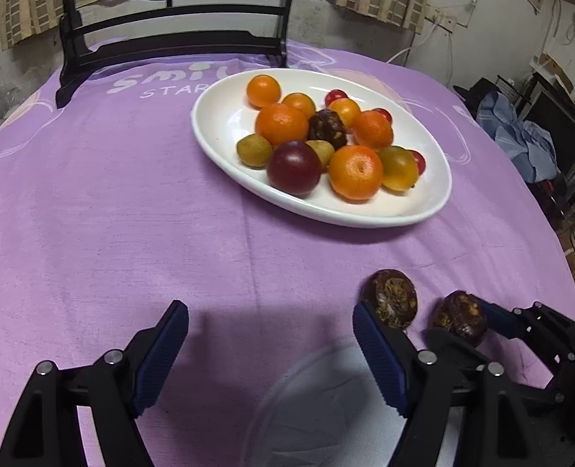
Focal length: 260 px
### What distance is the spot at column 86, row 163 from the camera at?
18.4 centimeters

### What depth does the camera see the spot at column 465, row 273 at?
19.5 centimeters

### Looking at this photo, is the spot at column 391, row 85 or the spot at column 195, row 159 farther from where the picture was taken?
the spot at column 391, row 85

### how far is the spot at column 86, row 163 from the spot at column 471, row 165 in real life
46.3 centimeters

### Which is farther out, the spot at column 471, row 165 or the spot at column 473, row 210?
the spot at column 471, row 165

